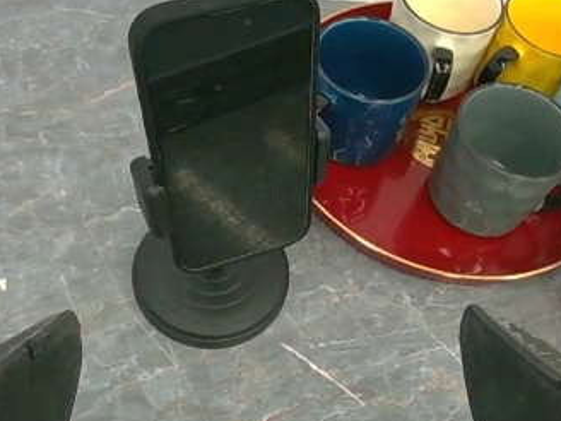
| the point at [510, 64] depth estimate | 22 in. |
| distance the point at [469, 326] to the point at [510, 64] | 18 in. |
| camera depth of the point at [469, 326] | 6 in. |
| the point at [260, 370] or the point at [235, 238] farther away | The point at [260, 370]. |
